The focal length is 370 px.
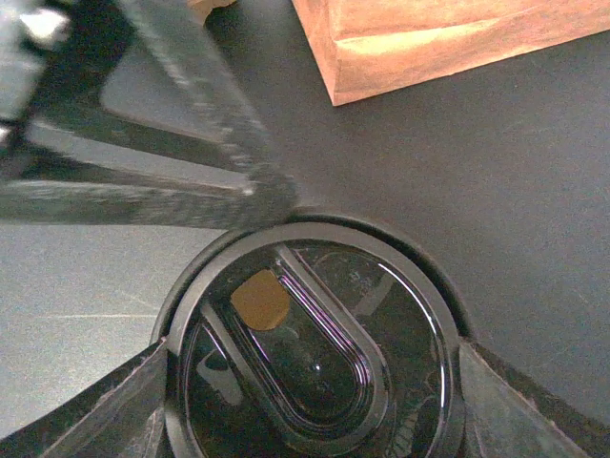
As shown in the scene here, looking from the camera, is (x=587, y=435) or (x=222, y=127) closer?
(x=587, y=435)

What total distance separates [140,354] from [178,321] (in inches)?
0.55

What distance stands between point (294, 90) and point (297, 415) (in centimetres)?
21.7

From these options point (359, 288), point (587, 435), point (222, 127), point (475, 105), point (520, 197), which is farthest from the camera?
point (475, 105)

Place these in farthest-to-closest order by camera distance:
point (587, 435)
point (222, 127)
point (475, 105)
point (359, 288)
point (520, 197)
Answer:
point (475, 105) → point (520, 197) → point (359, 288) → point (222, 127) → point (587, 435)

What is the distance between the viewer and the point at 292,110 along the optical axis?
25.3cm

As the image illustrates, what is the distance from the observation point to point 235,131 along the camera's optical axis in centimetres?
8.3

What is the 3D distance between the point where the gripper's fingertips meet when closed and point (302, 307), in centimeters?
1.5

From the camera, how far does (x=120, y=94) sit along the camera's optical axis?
266mm

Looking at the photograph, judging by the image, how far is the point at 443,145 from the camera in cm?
23.9

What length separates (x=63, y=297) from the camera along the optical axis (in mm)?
220

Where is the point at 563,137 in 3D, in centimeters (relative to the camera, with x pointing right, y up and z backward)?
(16.8, 5.9, -23.5)

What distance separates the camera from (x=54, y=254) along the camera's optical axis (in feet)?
0.753

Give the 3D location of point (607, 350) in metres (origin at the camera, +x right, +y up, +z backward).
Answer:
(0.162, -0.063, -0.195)

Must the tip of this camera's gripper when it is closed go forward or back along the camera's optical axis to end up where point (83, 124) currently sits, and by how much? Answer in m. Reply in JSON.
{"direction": "forward", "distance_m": 0.033}

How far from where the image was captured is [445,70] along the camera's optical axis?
24.8 centimetres

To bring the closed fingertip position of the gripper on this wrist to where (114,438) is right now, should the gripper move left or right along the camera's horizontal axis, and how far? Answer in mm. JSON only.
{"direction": "left", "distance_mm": 40}

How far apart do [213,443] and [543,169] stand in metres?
0.238

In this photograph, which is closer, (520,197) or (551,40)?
(520,197)

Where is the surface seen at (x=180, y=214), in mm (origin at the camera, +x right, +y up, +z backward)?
(-28, 4, -88)

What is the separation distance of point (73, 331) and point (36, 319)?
2.5 cm

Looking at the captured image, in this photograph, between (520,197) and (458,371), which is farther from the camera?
(520,197)

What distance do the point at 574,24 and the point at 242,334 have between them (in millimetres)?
285

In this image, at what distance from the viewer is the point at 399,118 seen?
0.810ft

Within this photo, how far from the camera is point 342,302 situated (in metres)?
0.103

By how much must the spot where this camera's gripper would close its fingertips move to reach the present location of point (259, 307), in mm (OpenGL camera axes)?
(-15, 11, -12)
